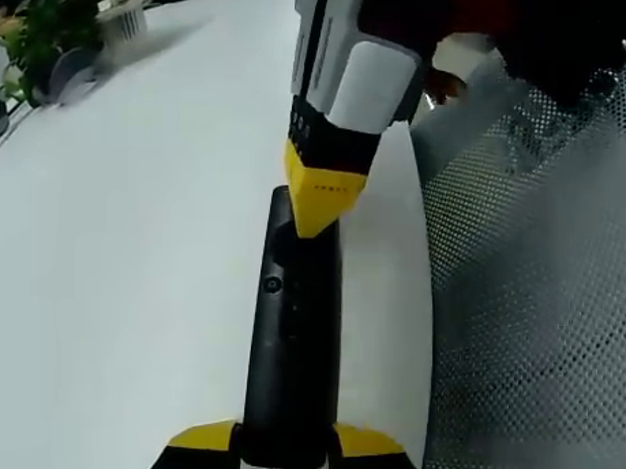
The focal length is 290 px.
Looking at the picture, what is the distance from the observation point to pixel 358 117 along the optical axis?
8.7cm

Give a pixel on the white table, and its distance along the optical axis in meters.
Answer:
[109,285], 0.142 meters

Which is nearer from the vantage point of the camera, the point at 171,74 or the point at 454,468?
the point at 454,468

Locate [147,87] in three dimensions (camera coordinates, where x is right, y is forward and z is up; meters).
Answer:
(-0.199, 0.289, 0.196)

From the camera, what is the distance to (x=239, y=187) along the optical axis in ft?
0.617

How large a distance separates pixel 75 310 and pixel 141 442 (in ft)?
0.306

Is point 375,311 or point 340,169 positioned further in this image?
point 375,311

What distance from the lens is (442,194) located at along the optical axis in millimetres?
186

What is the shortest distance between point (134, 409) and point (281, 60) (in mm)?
386

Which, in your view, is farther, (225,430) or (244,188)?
(244,188)

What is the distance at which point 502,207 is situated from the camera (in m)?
0.136

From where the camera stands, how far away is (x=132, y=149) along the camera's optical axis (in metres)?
0.214

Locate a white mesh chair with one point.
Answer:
[573, 326]

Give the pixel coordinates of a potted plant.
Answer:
[68, 19]

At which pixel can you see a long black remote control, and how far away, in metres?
(289,326), 0.125 metres

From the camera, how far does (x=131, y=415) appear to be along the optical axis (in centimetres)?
10.3

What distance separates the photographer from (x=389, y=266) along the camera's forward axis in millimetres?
162

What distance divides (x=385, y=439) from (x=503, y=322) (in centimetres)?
7.8

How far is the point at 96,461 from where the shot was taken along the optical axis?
3.24 inches

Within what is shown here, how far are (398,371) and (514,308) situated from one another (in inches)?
2.60

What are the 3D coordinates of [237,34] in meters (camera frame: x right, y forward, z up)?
(-0.118, 0.407, 0.359)
